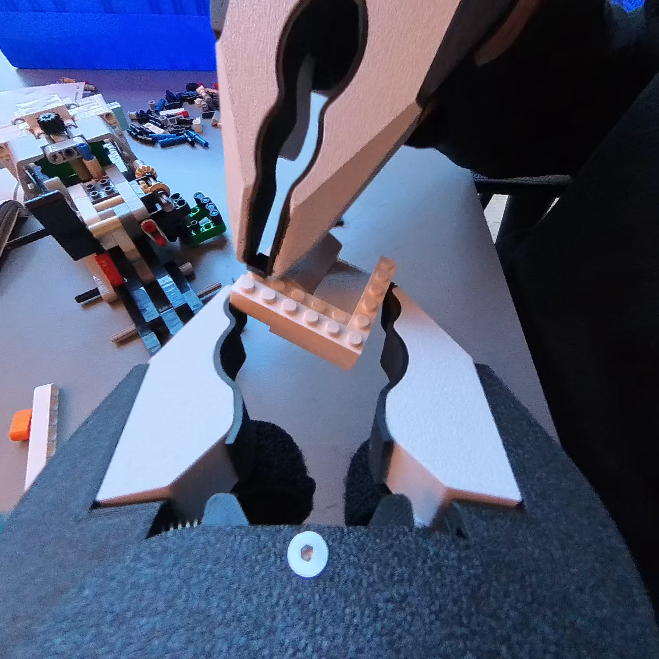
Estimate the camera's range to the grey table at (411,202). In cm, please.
27.5 centimeters
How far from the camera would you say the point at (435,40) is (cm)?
8.8 centimeters
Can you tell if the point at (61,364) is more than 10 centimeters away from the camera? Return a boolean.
true
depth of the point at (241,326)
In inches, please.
4.8 inches
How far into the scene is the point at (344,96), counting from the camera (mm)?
92 millimeters
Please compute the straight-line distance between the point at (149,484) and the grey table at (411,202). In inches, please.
10.7 inches
